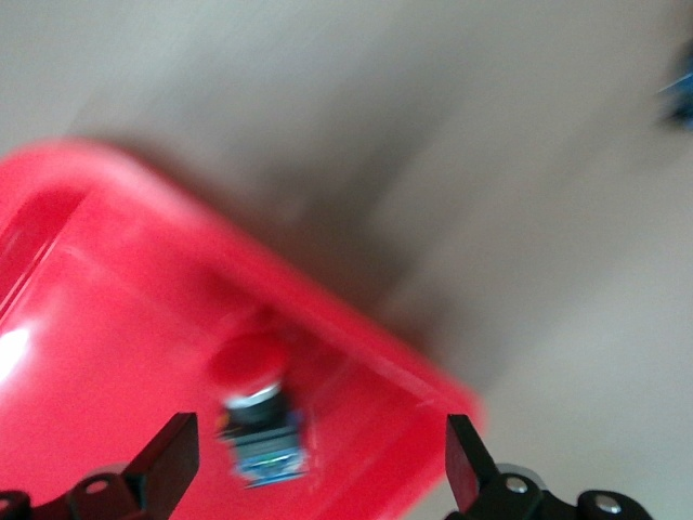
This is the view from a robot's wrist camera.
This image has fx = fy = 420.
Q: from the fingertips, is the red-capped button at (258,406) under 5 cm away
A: no
